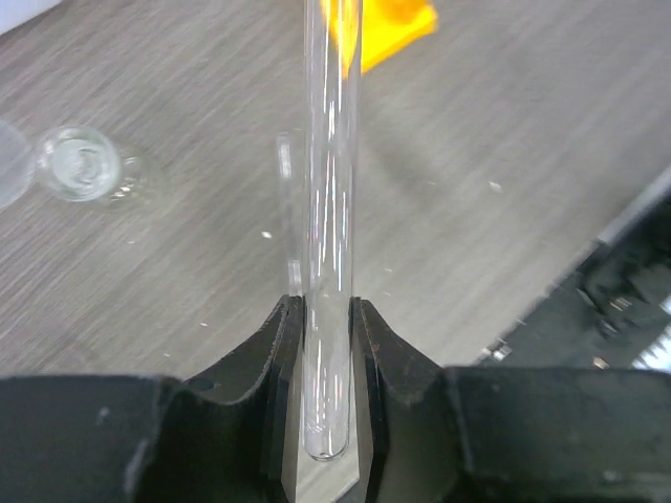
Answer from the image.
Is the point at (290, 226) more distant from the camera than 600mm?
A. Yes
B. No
B
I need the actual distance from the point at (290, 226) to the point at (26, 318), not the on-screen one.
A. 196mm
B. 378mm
A
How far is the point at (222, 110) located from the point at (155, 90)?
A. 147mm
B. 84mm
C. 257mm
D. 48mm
D
